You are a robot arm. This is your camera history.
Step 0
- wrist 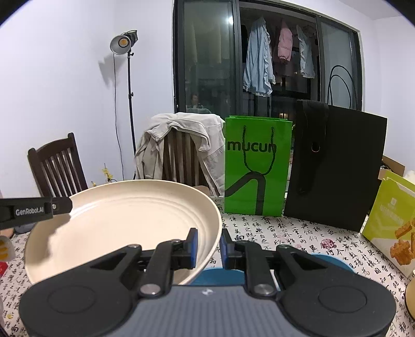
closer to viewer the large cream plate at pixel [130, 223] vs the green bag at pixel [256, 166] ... the large cream plate
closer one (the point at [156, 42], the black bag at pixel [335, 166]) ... the black bag at pixel [335, 166]
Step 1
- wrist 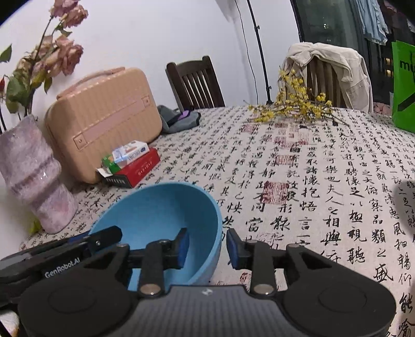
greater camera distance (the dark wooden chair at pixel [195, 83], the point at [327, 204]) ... the dark wooden chair at pixel [195, 83]
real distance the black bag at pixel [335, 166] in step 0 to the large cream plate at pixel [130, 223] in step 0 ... 48 centimeters
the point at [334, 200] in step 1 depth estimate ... 24 centimeters
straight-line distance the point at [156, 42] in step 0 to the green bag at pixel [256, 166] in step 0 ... 175 centimeters
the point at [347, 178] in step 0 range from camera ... 41 centimeters
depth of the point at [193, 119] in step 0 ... 116 centimeters
